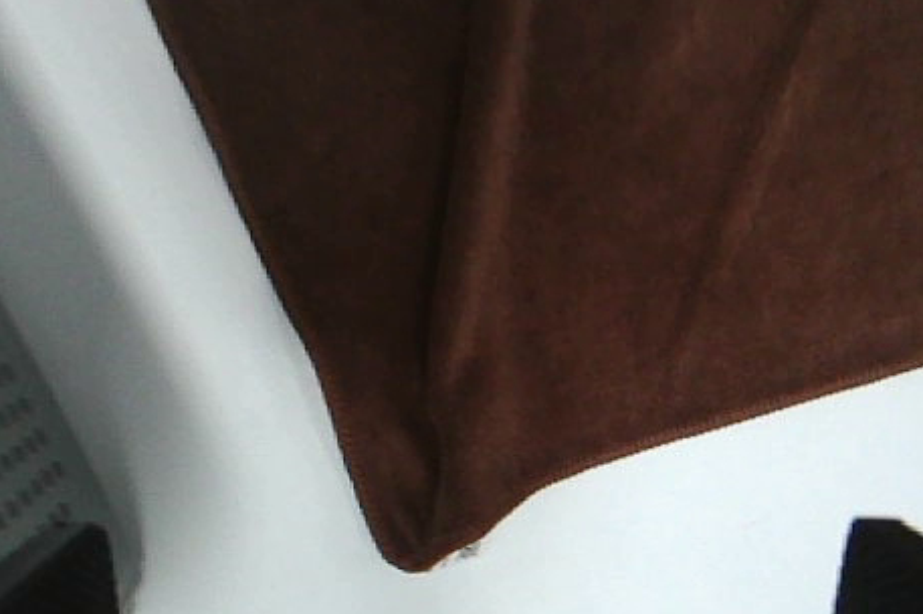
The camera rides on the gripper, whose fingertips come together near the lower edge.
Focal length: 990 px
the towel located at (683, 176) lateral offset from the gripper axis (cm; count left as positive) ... -7.3
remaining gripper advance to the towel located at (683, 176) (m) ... 0.229
